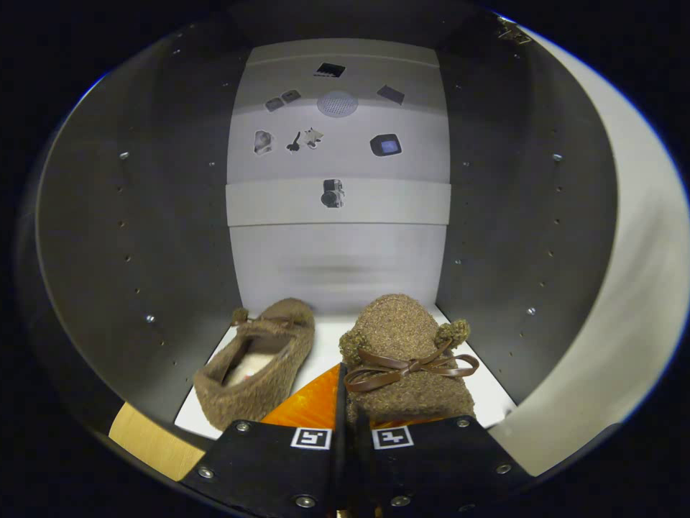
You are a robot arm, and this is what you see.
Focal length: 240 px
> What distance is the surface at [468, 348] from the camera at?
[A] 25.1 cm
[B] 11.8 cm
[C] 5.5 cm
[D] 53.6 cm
[A]
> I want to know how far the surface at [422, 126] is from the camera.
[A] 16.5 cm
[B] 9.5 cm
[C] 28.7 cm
[C]
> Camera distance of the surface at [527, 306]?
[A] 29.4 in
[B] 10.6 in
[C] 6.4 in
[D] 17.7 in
[C]
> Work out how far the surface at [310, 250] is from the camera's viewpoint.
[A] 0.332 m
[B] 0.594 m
[A]
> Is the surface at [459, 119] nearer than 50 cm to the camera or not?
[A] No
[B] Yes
[B]
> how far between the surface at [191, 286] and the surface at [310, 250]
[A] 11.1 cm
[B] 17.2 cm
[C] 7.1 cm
[B]
